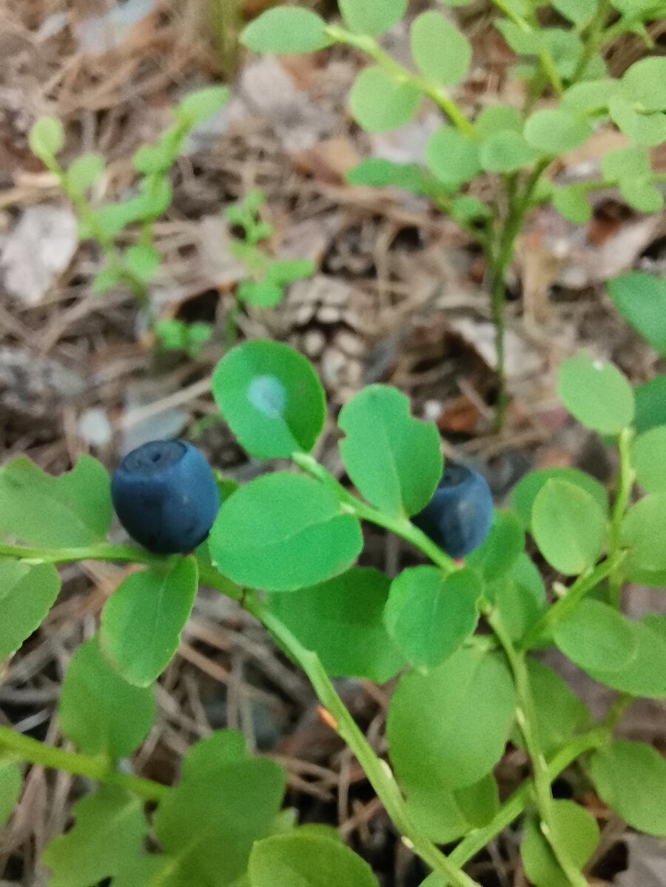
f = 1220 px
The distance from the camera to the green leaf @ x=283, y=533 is 0.089 m.
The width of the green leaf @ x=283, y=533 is 0.009 m.
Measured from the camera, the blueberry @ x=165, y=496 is 0.094 m away.
